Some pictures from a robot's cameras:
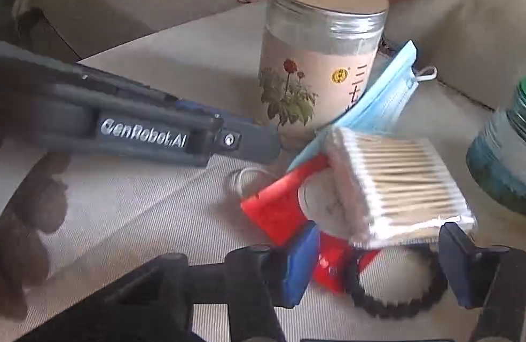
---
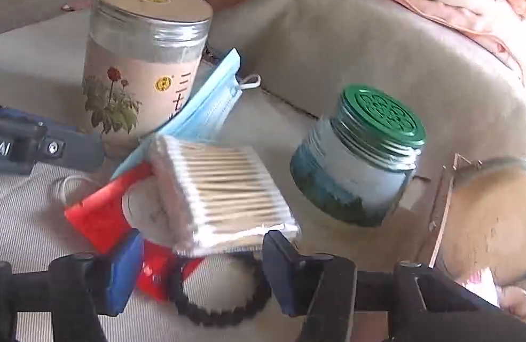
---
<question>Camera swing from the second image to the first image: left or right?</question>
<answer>Left.</answer>
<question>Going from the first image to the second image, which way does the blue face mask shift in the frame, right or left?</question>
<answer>Left.</answer>
